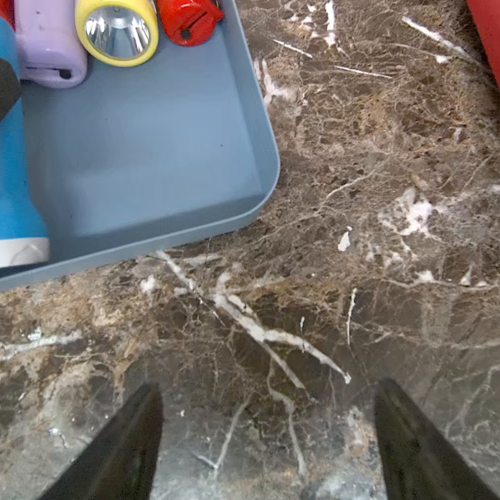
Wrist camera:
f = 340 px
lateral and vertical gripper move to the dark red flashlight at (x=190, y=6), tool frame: 4.9 centimetres left and 10.0 centimetres up
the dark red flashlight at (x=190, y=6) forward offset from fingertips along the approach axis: 17.0 centimetres
